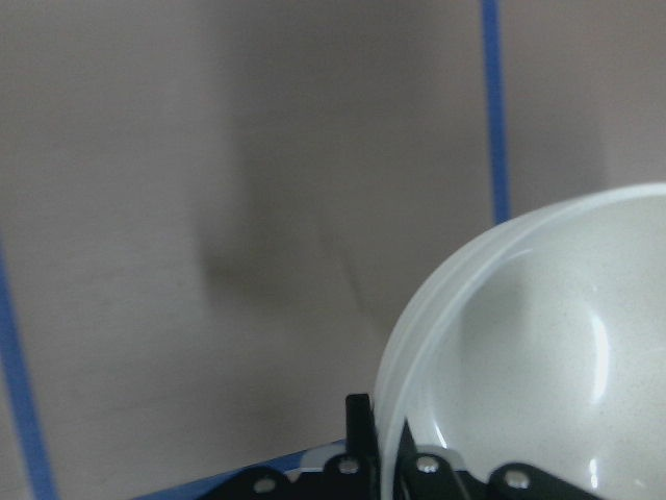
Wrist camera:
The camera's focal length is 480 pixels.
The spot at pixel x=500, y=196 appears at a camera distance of 25 centimeters.
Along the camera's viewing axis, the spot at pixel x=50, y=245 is 21 centimeters out.
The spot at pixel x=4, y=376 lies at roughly 21 centimeters from the camera.
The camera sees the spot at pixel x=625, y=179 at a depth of 27 centimeters.
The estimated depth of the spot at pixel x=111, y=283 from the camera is 22 centimeters.
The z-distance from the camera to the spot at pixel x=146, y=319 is 22 centimeters.
